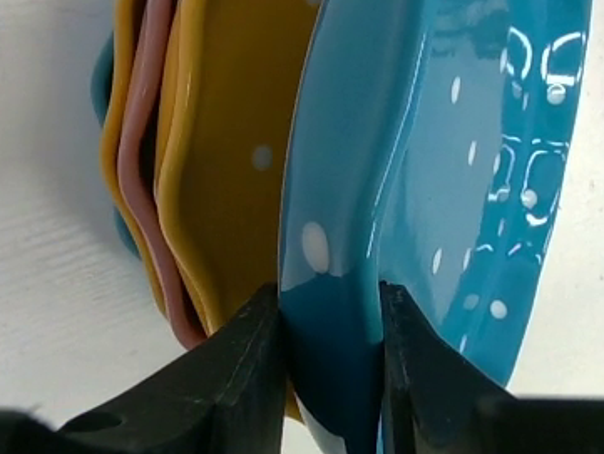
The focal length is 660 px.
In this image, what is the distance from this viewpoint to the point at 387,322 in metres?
0.116

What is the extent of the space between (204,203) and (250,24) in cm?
4.2

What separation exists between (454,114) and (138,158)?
9.7 centimetres

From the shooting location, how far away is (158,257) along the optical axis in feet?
0.545

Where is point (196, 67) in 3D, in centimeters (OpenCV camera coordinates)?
(-2.3, -3.5, 14.6)

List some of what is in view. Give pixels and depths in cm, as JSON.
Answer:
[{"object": "blue plate", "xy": [454, 136], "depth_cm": 20.3}]

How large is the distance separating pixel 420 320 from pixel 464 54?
111 mm

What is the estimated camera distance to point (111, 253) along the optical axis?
0.244 meters

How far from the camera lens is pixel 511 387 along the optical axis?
0.381 meters

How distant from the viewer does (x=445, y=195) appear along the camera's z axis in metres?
0.206

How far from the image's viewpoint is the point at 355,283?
11.8 cm

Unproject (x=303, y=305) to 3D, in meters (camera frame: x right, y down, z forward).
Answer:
(0.001, 0.015, 0.126)

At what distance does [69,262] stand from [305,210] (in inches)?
5.61

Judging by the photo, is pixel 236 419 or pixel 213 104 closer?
pixel 236 419

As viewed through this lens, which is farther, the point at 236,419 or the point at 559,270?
the point at 559,270

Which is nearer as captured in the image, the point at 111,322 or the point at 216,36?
the point at 216,36

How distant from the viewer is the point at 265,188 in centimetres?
15.8

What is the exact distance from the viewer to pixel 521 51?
0.222 meters
